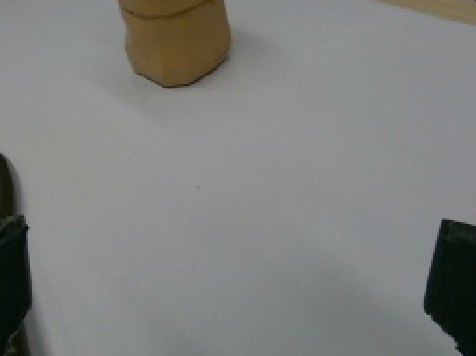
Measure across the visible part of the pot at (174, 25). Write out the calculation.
Real size ≈ 8.1 cm
Opposite edges: (126, 30), (230, 30)
Size in pixels = 230 - 126 = 104 px
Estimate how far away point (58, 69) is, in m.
0.348
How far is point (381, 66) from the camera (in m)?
0.304
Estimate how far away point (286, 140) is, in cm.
26.2
